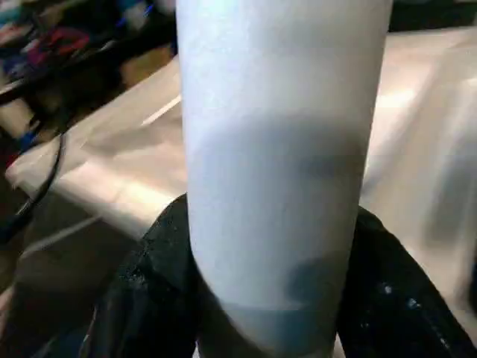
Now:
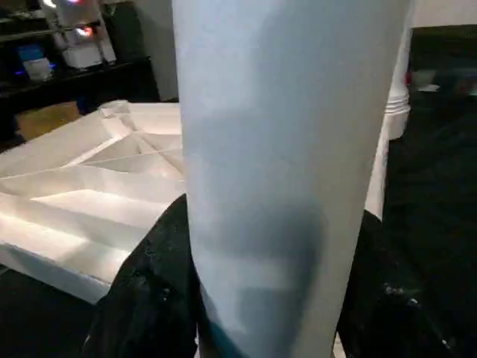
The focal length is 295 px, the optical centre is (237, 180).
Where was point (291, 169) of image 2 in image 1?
out of view
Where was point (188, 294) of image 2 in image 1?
on the gripper
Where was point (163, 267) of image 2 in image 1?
on the gripper
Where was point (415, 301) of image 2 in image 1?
on the gripper
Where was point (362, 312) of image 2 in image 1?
on the gripper
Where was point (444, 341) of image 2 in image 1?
on the gripper
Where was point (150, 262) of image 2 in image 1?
on the gripper
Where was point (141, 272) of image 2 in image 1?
on the gripper
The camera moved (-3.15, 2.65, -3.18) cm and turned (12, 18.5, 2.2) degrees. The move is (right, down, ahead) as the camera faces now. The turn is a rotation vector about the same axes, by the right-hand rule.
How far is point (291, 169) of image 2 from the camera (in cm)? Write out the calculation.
Same point in image 1: out of view, so can't triangulate
Depth ≈ 5.2 cm
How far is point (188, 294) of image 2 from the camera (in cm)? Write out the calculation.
Same point in image 1: it moves with the camera, so can't triangulate
Depth ≈ 6.4 cm
